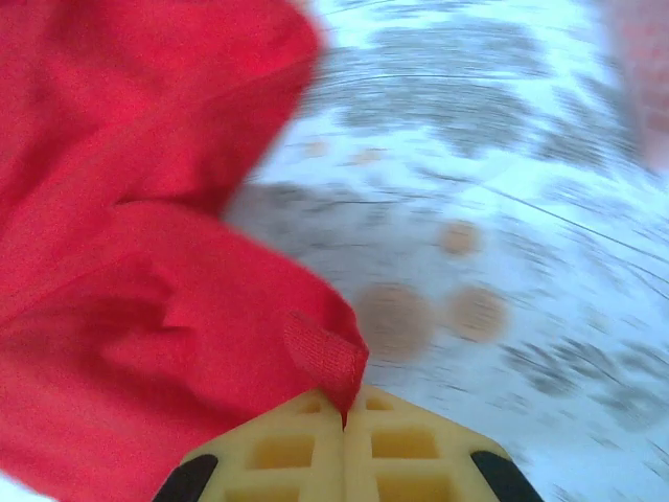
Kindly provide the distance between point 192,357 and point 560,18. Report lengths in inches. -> 11.6
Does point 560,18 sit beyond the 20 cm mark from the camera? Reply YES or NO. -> YES
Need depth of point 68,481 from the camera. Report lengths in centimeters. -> 17.4
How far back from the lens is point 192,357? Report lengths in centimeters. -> 18.8
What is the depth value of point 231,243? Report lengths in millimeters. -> 203
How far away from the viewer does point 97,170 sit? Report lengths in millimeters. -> 221
